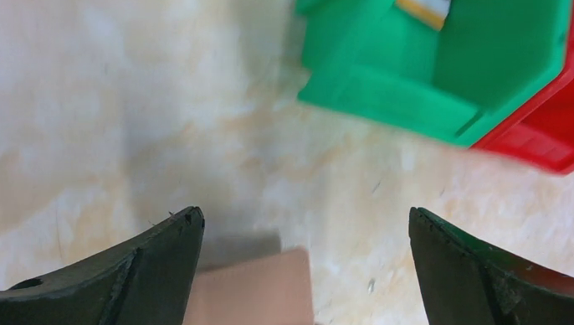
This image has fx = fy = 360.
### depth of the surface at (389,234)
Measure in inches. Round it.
9 in

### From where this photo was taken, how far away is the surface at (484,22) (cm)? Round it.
21 cm

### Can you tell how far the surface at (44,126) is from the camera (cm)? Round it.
15 cm

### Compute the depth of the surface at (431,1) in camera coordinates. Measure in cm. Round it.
23 cm

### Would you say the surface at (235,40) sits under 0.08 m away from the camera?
No

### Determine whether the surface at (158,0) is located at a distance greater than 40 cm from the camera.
No

